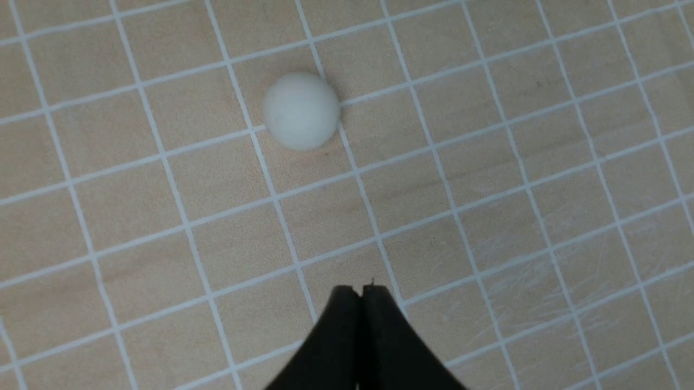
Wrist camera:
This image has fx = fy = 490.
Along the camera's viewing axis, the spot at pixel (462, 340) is 10.9 inches out.
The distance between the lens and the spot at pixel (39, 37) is 10.1 inches.
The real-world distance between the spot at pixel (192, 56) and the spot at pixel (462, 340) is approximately 8.5 inches.
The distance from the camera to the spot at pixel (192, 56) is 10.5 inches.
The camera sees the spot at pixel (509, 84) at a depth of 11.7 inches.
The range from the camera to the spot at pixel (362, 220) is 10.8 inches.
